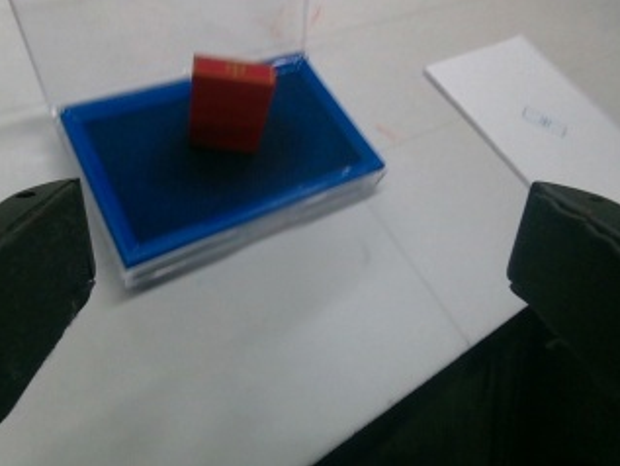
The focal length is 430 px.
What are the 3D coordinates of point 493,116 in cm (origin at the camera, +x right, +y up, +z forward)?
(11.7, 7.5, 28.3)

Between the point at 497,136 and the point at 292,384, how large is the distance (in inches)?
7.97

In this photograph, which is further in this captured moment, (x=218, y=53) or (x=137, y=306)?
(x=218, y=53)

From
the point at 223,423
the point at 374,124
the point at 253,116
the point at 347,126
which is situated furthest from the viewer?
the point at 374,124

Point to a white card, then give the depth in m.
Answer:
(550,120), 0.297 m

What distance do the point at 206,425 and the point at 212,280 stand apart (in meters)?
0.057

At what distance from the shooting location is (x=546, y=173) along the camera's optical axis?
271 millimetres

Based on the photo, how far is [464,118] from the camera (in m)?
0.275

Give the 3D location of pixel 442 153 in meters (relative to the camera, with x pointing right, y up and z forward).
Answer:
(0.077, 0.046, 0.255)

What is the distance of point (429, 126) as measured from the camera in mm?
263

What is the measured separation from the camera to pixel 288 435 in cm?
16.0

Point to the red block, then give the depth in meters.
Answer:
[231, 102], 0.171 meters

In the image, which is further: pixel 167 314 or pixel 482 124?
pixel 482 124

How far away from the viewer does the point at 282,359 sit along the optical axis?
0.567ft

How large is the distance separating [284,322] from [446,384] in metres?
0.090

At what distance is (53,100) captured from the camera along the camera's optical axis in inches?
7.77

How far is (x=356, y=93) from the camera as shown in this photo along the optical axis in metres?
0.259

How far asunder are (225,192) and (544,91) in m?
0.252

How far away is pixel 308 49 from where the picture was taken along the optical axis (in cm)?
26.7
